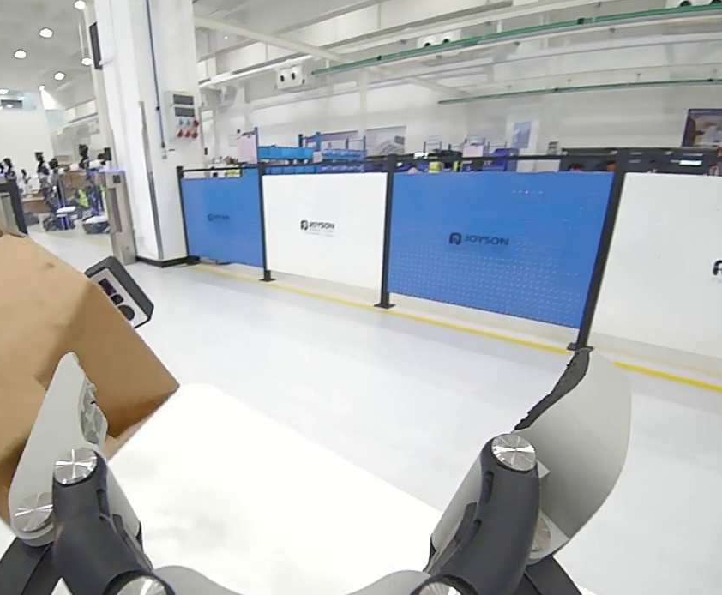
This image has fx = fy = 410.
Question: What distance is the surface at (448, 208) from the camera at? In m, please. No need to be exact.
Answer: 3.19 m

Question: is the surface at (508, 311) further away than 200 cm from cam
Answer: yes

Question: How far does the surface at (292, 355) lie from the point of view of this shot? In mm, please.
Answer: 2586 mm

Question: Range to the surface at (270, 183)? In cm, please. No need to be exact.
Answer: 388 cm

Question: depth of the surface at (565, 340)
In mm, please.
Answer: 3000 mm

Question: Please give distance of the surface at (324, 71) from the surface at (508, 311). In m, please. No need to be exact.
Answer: 4.08 m

